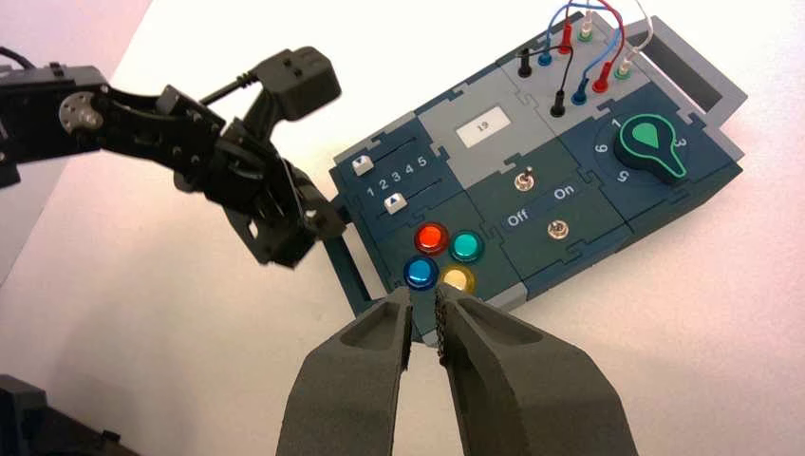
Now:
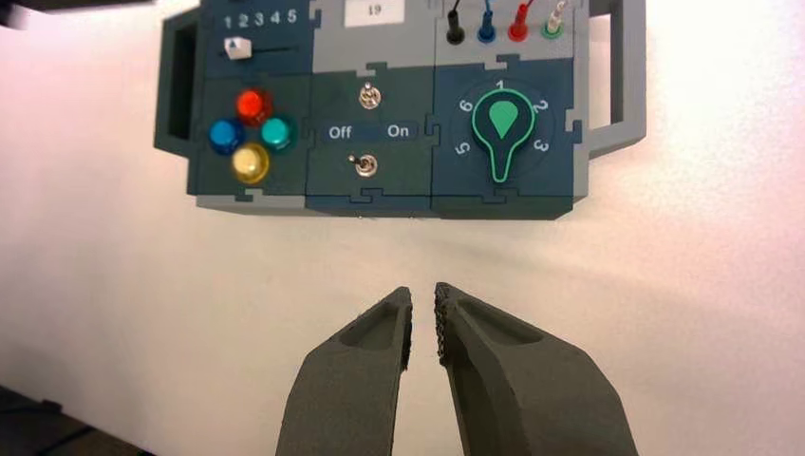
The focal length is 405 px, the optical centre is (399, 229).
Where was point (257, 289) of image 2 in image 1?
[308, 327]
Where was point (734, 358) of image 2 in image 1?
[746, 387]
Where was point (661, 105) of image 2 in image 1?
hidden
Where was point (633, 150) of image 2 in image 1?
hidden
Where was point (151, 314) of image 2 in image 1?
[212, 351]
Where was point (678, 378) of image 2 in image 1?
[695, 407]
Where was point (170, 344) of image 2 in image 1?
[226, 378]
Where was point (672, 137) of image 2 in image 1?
hidden
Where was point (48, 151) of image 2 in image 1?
[146, 215]
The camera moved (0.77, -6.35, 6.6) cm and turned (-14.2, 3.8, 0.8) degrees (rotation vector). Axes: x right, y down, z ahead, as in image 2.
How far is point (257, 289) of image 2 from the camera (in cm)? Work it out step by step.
Same point in image 1: (308, 327)
Lens distortion: small
With the camera's turn undone = (308, 327) rotated by (14.2, -3.8, -0.8) degrees = (283, 227)
Shift in y = 227 − 289 = -62 px
Pixels from centre = 227 − 229 = -2 px
Depth = (focal length × move down − pixels from centre × move ahead) / shift = (405 × (-6.35) − (-2) × 6.6) / (-62) = (-2571.75 − (-13.2)) / (-62) = -2558.55 / (-62) = 41.3 cm
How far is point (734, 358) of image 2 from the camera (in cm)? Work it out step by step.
Same point in image 1: (746, 387)
Lens distortion: small
With the camera's turn undone = (746, 387) rotated by (14.2, -3.8, -0.8) degrees = (685, 271)
Shift in y = 271 − 358 = -87 px
Pixels from centre = 271 − 229 = 42 px
Depth = (focal length × move down − pixels from centre × move ahead) / shift = (405 × (-6.35) − 42 × 6.6) / (-87) = (-2571.75 − 277.2) / (-87) = -2848.95 / (-87) = 32.7 cm
